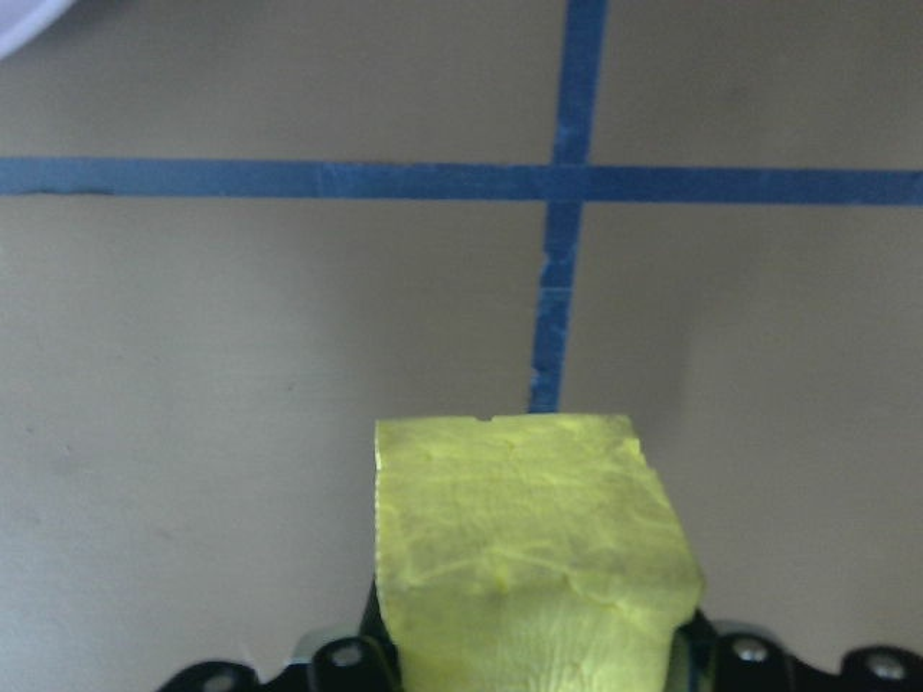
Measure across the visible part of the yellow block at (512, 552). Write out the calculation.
Physical span: about 5.6 cm
Edge pixels: (377, 552), (690, 552)
Apparent span = 690 - 377 = 313 px
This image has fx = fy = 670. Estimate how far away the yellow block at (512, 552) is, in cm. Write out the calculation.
Depth = focal length * physical span / apparent span = 670 * 5.6 / 313 = 12.0 cm
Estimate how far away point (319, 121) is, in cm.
17.2
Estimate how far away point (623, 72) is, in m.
0.169
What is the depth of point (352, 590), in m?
0.244
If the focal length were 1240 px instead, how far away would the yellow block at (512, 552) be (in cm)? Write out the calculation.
Depth = focal length * physical span / apparent span = 1240 * 5.6 / 313 = 22.2 cm
